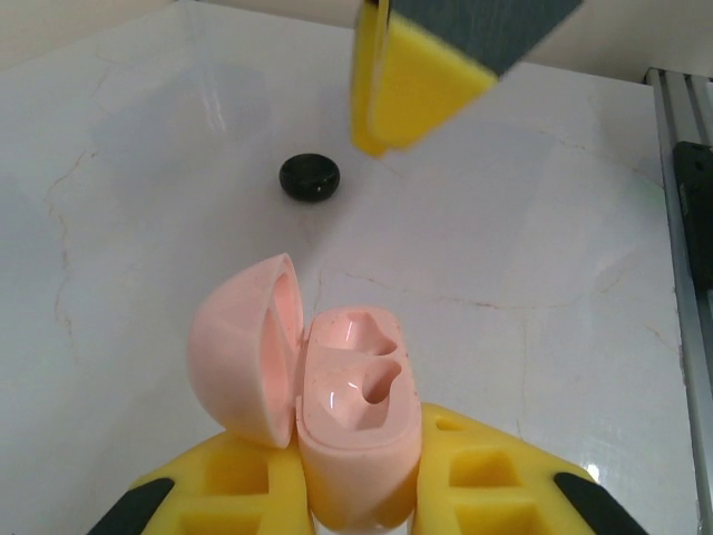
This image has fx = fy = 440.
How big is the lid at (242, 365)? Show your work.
Physical size: about 2.9 cm
Edges: (235, 432), (253, 265)
Apparent size = sqrt((253 - 235)^2 + (432 - 265)^2) = 168 px
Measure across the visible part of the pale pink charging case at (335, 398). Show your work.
Physical size: about 4.4 cm
Edges: (222, 286), (414, 475)
Apparent size = sqrt((414 - 222)^2 + (475 - 286)^2) = 269 px
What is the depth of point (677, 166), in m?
0.401
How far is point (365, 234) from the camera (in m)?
0.328
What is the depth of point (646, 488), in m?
0.211
